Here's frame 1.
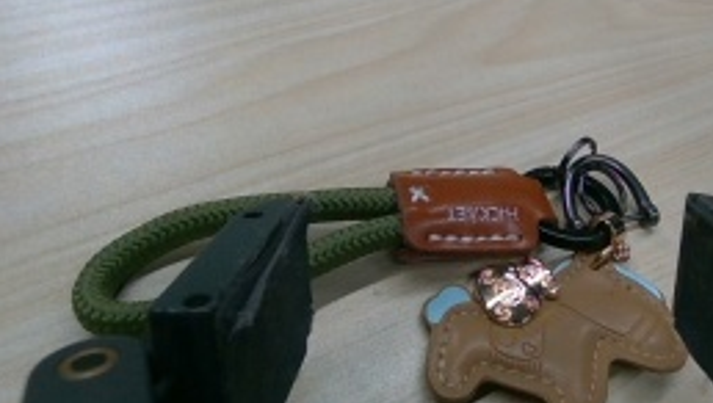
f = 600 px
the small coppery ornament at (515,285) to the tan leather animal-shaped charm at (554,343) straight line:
1.5 centimetres.
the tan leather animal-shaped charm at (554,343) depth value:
12.2 centimetres.
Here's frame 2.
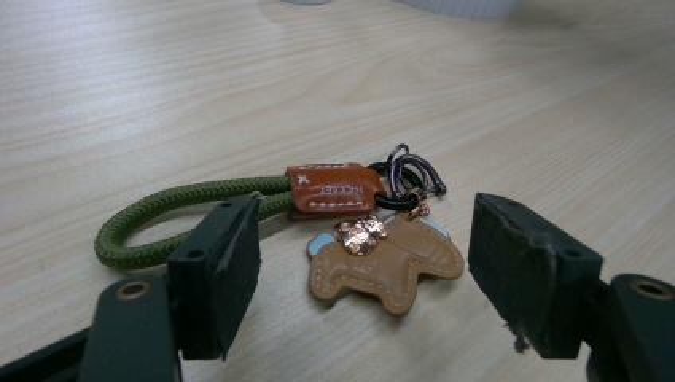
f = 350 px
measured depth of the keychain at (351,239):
12.8 centimetres.
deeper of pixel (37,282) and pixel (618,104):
Pixel (618,104).
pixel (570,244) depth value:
6.9 centimetres.
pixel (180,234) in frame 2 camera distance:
11.3 centimetres.
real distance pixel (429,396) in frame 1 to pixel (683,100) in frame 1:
13.1 centimetres.
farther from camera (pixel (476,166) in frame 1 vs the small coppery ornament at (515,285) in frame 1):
Pixel (476,166) in frame 1.
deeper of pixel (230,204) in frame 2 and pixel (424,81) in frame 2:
Pixel (424,81) in frame 2.
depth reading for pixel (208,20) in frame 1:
18.9 centimetres.
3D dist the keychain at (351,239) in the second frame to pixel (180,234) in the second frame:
5.9 centimetres.
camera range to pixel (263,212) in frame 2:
12.5 centimetres.
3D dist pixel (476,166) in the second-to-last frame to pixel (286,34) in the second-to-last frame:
7.3 centimetres.
